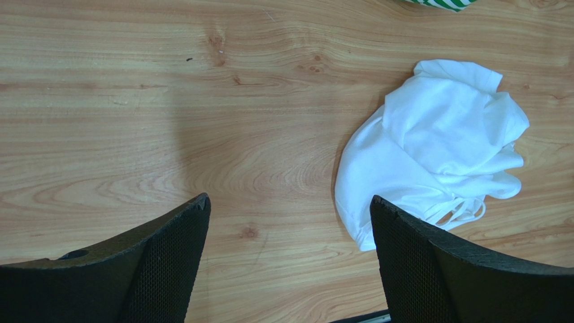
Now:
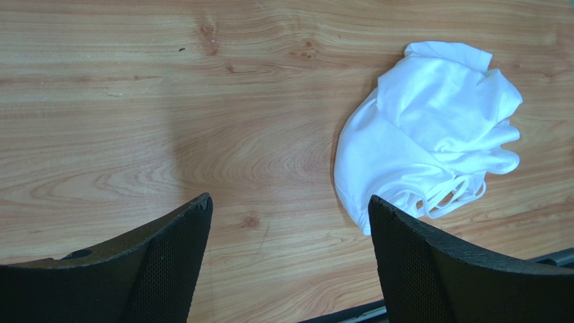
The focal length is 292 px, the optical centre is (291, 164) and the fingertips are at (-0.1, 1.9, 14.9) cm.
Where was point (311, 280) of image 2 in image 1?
[306, 291]
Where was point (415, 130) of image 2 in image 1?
[418, 151]
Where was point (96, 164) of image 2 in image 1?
[98, 171]
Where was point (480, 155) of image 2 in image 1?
[483, 180]
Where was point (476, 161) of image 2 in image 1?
[477, 186]
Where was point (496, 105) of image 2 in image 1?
[502, 130]
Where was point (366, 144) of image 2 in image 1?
[368, 162]
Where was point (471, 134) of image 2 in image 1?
[475, 159]
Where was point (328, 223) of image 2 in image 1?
[325, 236]
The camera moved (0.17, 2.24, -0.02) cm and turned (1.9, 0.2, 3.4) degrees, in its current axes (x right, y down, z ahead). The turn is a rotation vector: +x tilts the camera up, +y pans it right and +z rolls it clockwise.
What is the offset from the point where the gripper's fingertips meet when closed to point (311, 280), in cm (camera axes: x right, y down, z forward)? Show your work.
In image 1: (306, 291)
Lens distortion: small
With the camera's turn undone = (306, 291) rotated by (-1.9, -0.2, -3.4) degrees = (313, 302)
Shift in y = 302 − 280 = 22 px
Pixels from centre = 302 − 164 = 138 px
Depth = (focal length × move down − pixels from centre × move ahead) ÷ shift = (292 × 2.24 − 138 × (-0.02)) ÷ 22 = (654.08 − (-2.76)) ÷ 22 = 656.84 ÷ 22 = 29.9 cm
Right of the camera = (x − centre x) × depth ÷ focal length = (311 − 291) × 29.9 ÷ 292 = 2.0 cm
Down from the camera = (y − centre y) × depth ÷ focal length = (280 − 164) × 29.9 ÷ 292 = 11.9 cm
Offset = (right, down, depth) − fingertips = (2.0, 11.9, 29.9) − (-0.1, 1.9, 14.9) = (2.1, 10.0, 15.0) cm
Between the fingers? no
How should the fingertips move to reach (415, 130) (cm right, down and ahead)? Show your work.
In image 1: (418, 151)
Lens distortion: small
With the camera's turn undone = (418, 151) rotated by (-1.9, -0.2, -3.4) degrees = (416, 153)
Shift in y = 153 − 130 = 23 px
Pixels from centre = 153 − 164 = -11 px
Depth = (focal length × move down − pixels from centre × move ahead) ÷ shift = (292 × 2.24 − (-11) × (-0.02)) ÷ 23 = (654.08 − 0.22) ÷ 23 = 653.86 ÷ 23 = 28.4 cm
Right of the camera = (x − centre x) × depth ÷ focal length = (415 − 291) × 28.4 ÷ 292 = 12.1 cm
Down from the camera = (y − centre y) × depth ÷ focal length = (130 − 164) × 28.4 ÷ 292 = -3.3 cm
Offset = (right, down, depth) − fingertips = (12.1, -3.3, 28.4) − (-0.1, 1.9, 14.9) = (12.2, -5.2, 13.5) cm
Between the fingers? no
